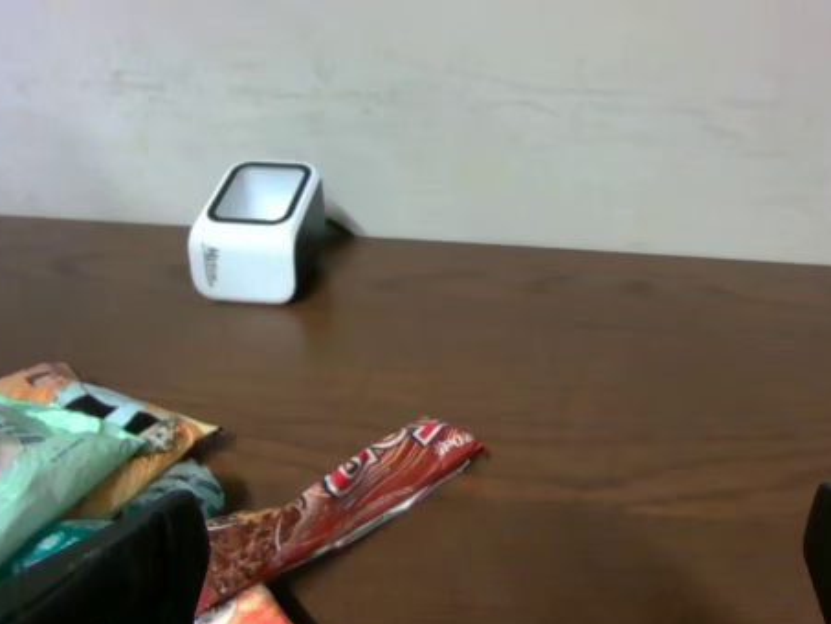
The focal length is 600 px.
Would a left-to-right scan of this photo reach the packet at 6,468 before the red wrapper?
yes
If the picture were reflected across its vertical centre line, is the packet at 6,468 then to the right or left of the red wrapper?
right
